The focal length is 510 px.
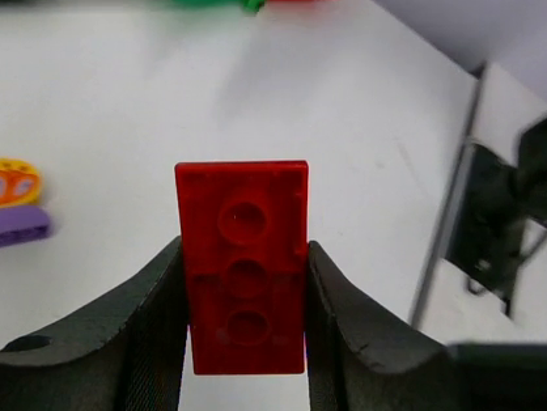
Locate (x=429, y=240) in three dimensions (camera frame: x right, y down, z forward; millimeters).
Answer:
(177, 39, 584)

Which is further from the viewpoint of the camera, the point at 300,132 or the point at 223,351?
the point at 300,132

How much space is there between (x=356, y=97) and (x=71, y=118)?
340 millimetres

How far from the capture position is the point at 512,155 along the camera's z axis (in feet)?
2.318

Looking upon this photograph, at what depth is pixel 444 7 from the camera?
0.747 metres

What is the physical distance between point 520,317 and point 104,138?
1.651 ft

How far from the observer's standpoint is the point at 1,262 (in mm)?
381

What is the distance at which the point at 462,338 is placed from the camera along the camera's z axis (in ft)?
1.761

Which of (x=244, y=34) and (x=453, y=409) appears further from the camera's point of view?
(x=244, y=34)

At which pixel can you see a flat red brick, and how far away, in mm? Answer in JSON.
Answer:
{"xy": [241, 214], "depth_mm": 125}

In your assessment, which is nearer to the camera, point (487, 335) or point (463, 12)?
point (487, 335)

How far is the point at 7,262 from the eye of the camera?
0.382m

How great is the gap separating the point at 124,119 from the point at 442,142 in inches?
16.09

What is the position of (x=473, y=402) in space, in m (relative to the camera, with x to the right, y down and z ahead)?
(0.013, 0.013, 0.033)

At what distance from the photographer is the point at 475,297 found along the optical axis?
1.866 ft

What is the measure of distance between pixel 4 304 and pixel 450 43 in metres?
0.706

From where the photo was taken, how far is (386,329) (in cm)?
8.4

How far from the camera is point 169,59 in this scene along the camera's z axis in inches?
20.91
